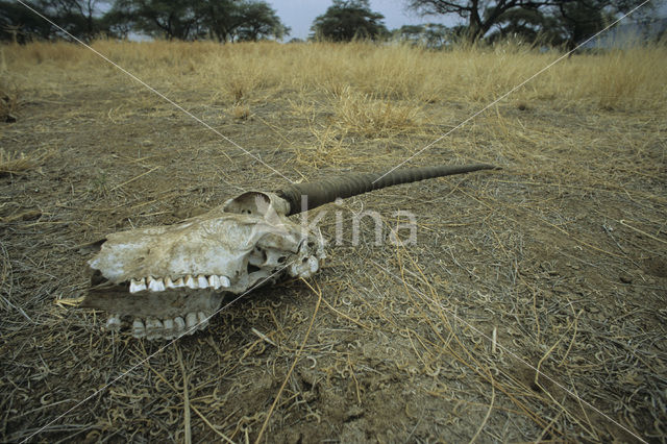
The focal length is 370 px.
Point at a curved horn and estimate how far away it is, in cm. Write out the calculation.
Location: (363, 185)
Opposite edges: (281, 197), (492, 166)
Size in the image = sqrt((492 - 281)**2 + (197 - 166)**2) = 213 px
Real size ~ 38.7 cm
Depth = focal length * real size / size in the image = 370 * 38.7 / 213 = 67.2 cm
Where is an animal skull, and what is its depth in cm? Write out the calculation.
Location: (222, 254)
Opposite edges: (81, 304), (494, 167)
Size in the image = sqrt((494 - 81)**2 + (304 - 167)**2) = 435 px
Real size ~ 53.0 cm
Depth = focal length * real size / size in the image = 370 * 53.0 / 435 = 45.1 cm
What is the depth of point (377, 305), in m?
0.531
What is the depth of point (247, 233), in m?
0.484
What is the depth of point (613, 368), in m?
0.452
